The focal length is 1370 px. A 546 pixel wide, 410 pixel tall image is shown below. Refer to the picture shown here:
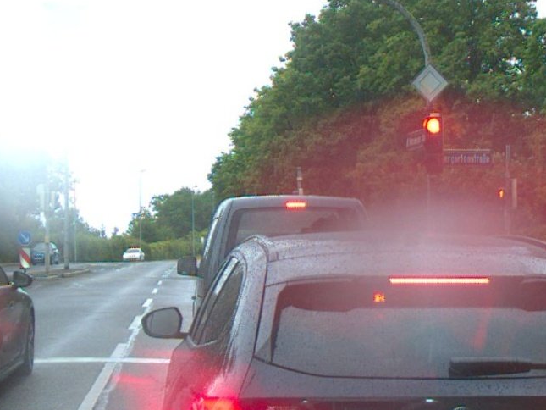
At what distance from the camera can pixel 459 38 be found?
58655 mm

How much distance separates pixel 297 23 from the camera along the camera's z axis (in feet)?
241

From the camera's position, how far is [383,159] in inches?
2286

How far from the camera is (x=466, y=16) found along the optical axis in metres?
64.2

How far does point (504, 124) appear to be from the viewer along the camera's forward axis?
6016 cm

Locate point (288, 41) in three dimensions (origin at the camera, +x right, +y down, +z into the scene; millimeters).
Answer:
(821, -8406, 73770)

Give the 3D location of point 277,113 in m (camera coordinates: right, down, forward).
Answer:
(0.21, -4.63, 72.25)

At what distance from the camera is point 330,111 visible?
67.4 metres

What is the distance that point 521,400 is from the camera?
4.19 m

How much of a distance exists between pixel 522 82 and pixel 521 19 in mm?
7675

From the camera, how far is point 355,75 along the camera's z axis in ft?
218

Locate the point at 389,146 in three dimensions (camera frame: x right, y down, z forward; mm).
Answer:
(5126, -2445, 60193)

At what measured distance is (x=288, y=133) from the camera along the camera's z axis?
71642 mm

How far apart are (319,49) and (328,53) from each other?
54cm
